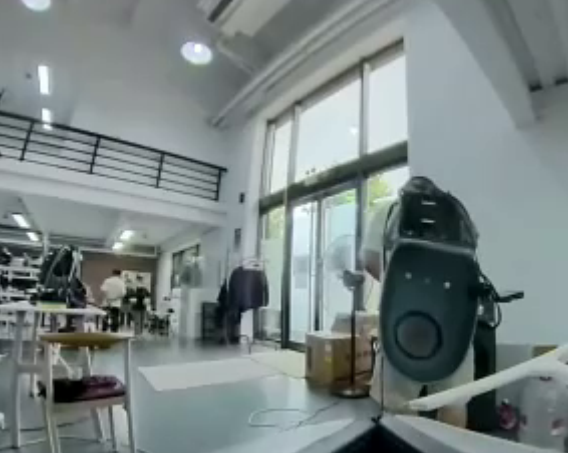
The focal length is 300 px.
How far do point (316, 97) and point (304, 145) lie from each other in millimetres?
789

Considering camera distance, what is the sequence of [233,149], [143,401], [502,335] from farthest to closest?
[233,149]
[143,401]
[502,335]

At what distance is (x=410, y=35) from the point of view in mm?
3087

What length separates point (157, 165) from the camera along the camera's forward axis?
5553mm

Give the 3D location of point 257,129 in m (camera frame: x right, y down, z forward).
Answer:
(-0.497, -1.715, 5.502)

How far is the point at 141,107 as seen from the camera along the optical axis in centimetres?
547.5

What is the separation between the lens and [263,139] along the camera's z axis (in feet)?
18.216

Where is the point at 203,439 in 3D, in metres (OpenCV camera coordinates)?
(-0.528, 1.187, 1.551)

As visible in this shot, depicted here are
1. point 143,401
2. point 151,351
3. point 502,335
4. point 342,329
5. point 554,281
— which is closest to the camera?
point 554,281

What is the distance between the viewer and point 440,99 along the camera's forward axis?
2.621 meters

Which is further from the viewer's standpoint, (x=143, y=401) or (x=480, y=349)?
(x=143, y=401)

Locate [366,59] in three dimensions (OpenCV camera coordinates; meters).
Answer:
(1.016, -2.366, 3.927)

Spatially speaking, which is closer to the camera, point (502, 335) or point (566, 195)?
point (566, 195)

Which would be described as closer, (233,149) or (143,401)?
(143,401)

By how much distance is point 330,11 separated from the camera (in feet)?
13.531

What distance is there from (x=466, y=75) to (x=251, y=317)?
14.675ft

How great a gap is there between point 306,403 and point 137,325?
4.833m

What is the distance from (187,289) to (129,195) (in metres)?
1.888

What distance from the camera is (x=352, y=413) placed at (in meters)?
1.882

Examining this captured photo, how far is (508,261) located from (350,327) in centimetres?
157.9

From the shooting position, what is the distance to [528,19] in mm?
1298

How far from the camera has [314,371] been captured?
2.732 metres

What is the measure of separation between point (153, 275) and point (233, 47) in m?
4.830
